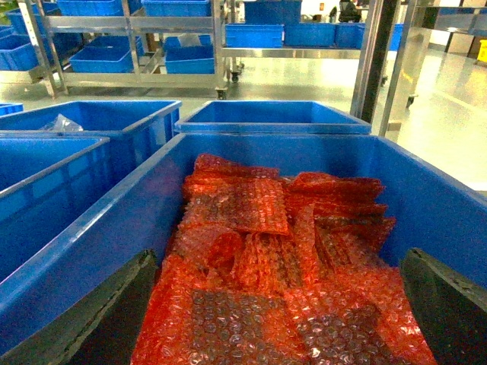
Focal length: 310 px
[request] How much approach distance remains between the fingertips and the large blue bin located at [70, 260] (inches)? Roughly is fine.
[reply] Ignoring sideways offset, the large blue bin located at [70, 260] is ahead of the fingertips along the gripper's pointing direction by 3 inches.
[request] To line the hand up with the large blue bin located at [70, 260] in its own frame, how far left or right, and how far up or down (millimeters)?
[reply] The alignment correction needed for the large blue bin located at [70, 260] in gripper coordinates is 127 millimeters left and 70 millimeters down.
